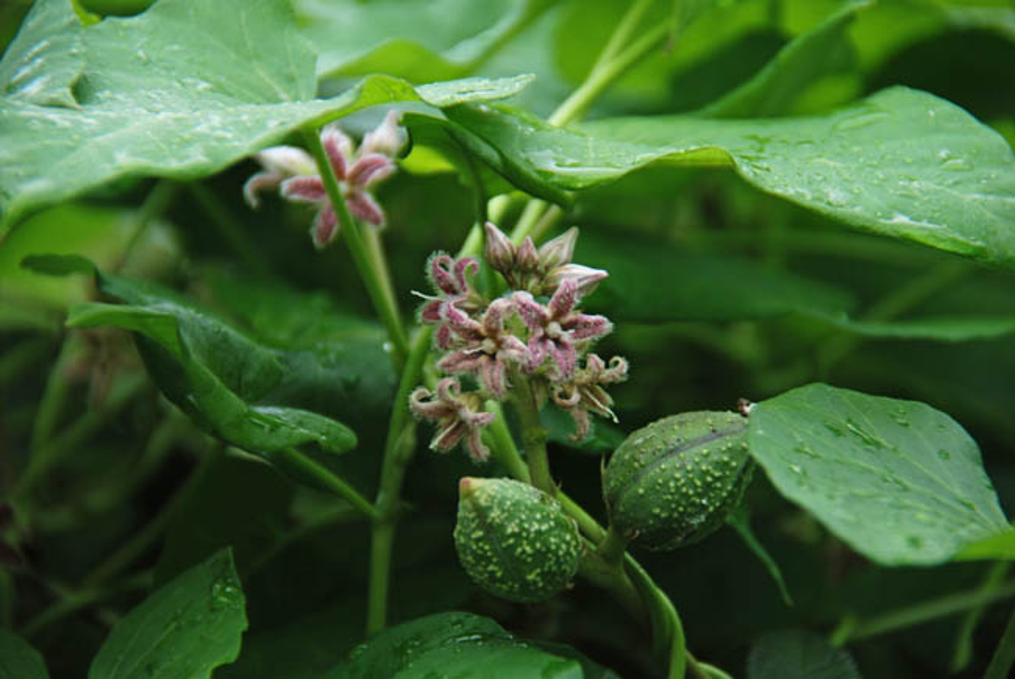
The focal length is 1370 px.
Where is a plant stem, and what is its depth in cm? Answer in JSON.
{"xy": [363, 255], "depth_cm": 28.7}
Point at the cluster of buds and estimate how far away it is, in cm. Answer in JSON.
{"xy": [516, 339], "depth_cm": 24.9}
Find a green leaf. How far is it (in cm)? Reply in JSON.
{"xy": [206, 366], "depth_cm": 26.6}
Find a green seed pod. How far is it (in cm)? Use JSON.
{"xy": [678, 478], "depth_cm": 24.5}
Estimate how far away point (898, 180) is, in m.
0.26
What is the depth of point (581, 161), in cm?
25.7
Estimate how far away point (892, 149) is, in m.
0.28
